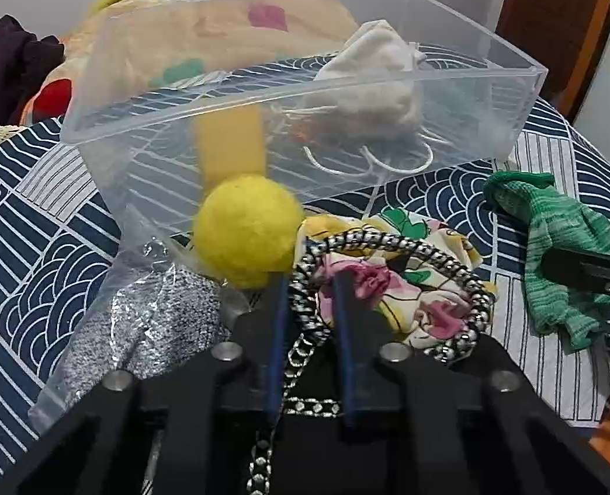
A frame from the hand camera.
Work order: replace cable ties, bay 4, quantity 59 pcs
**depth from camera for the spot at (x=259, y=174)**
~6.2 inches.

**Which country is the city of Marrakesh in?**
Morocco

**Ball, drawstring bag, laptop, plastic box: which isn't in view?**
laptop

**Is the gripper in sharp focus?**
No, the dark gripper in the foreground looks blurry.

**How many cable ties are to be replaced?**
59 pcs

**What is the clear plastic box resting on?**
a blue and white patterned cloth

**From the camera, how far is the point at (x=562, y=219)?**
~5.7 inches.

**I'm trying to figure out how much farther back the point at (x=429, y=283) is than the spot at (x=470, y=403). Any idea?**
~2.2 inches.

